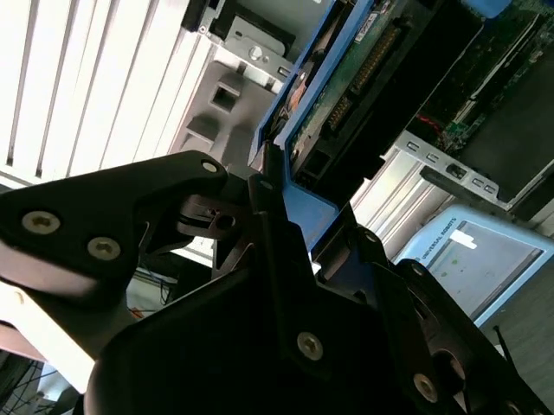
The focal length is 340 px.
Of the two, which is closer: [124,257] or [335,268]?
[124,257]

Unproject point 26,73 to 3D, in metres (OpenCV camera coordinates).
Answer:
(-0.312, -0.166, 0.424)

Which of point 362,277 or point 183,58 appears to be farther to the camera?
point 183,58

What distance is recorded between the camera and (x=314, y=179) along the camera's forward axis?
0.440 feet

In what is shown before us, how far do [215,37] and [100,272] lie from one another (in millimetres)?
234

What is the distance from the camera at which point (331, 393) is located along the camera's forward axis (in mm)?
64

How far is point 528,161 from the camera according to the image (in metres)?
0.33

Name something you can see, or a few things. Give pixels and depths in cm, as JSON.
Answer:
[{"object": "cream-white bracket", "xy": [35, 323], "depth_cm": 6.6}]

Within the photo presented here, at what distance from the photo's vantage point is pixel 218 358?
62 mm

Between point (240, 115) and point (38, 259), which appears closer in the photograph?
point (38, 259)

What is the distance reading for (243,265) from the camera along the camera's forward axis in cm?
9.3

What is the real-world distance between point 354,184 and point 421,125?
19.8 centimetres

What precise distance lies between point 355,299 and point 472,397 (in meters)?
0.04

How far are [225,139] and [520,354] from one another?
7.107 ft

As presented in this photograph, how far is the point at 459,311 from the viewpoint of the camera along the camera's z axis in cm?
11.0

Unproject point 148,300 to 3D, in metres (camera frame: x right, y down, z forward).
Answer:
(-0.584, 0.435, 1.562)

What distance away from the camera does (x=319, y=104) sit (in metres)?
0.14

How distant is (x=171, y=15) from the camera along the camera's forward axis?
1.288 ft
